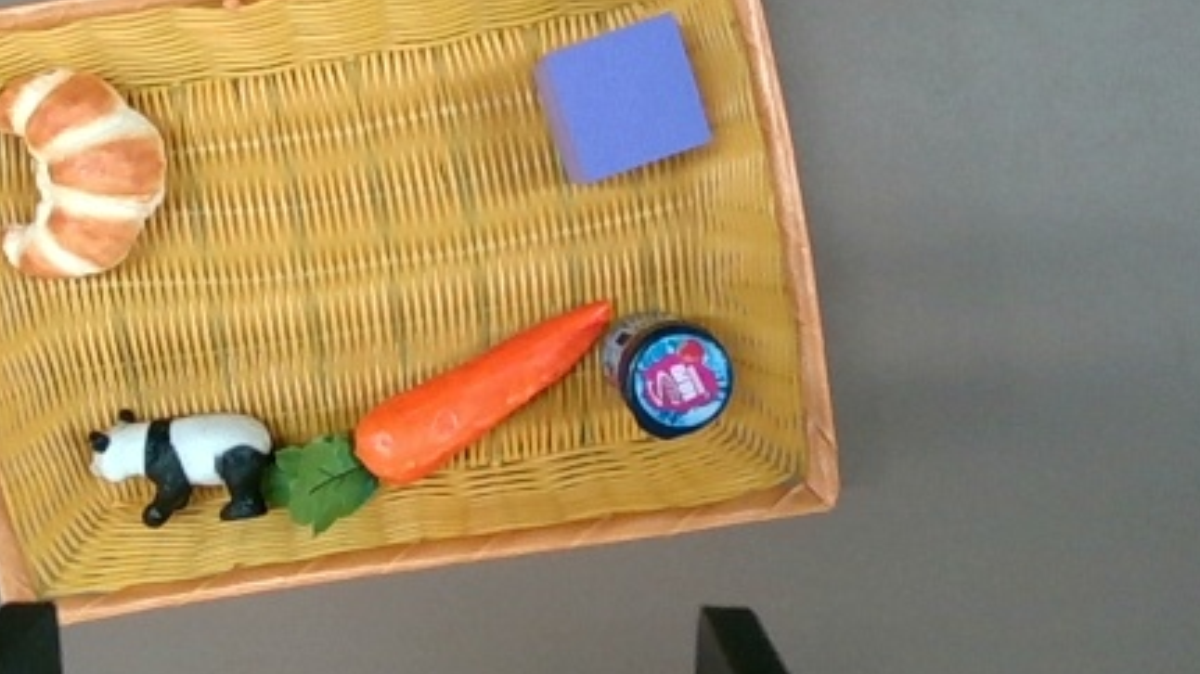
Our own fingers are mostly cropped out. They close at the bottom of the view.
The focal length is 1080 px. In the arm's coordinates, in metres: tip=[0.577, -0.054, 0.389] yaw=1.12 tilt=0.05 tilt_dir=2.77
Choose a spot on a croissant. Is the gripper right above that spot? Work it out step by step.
Croissant: pixel (93, 146)
Going straight down, the gripper lands at: (430, 355)
Error right in the image ≈ -0.152 m
Error up in the image ≈ 0.106 m
Image right, in the arm's axes = (cos(yaw), sin(yaw)) = (cos(1.12), sin(1.12)) = (0.436, 0.900)
Image up, in the arm's axes = (-sin(yaw), cos(yaw)) = (-0.900, 0.436)
Move = error right × image right + error up × image up = -0.152 × (0.436, 0.900) + 0.106 × (-0.900, 0.436) = (-0.162, -0.091) m
New position = tip + move = (0.577, -0.054) + (-0.162, -0.091) = (0.415, -0.145) m
Distance to move = √((-0.162)² + (-0.091)²) = 0.186 m
Lined up (within 0.02 m)? 0.186 ≥ 0.02, so no
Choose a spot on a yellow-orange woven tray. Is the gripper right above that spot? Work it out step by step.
Yellow-orange woven tray: pixel (371, 215)
Going straight down, the gripper lands at: (430, 355)
Error right in the image ≈ -0.028 m
Error up in the image ≈ 0.072 m
Image right, in the arm's axes = (cos(yaw), sin(yaw)) = (cos(1.12), sin(1.12)) = (0.436, 0.900)
Image up, in the arm's axes = (-sin(yaw), cos(yaw)) = (-0.900, 0.436)
Move = error right × image right + error up × image up = -0.028 × (0.436, 0.900) + 0.072 × (-0.900, 0.436) = (-0.077, 0.006) m
New position = tip + move = (0.577, -0.054) + (-0.077, 0.006) = (0.500, -0.048) m
Distance to move = √((-0.077)² + 0.006²) = 0.077 m
Lined up (within 0.02 m)? 0.077 ≥ 0.02, so no
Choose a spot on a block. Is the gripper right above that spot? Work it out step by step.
Block: pixel (619, 96)
Going straight down, the gripper lands at: (430, 355)
Error right in the image ≈ 0.087 m
Error up in the image ≈ 0.122 m
Image right, in the arm's axes = (cos(yaw), sin(yaw)) = (cos(1.12), sin(1.12)) = (0.436, 0.900)
Image up, in the arm's axes = (-sin(yaw), cos(yaw)) = (-0.900, 0.436)
Move = error right × image right + error up × image up = 0.087 × (0.436, 0.900) + 0.122 × (-0.900, 0.436) = (-0.072, 0.131) m
New position = tip + move = (0.577, -0.054) + (-0.072, 0.131) = (0.505, 0.077) m
Distance to move = √((-0.072)² + 0.131²) = 0.149 m
Lined up (within 0.02 m)? 0.149 ≥ 0.02, so no
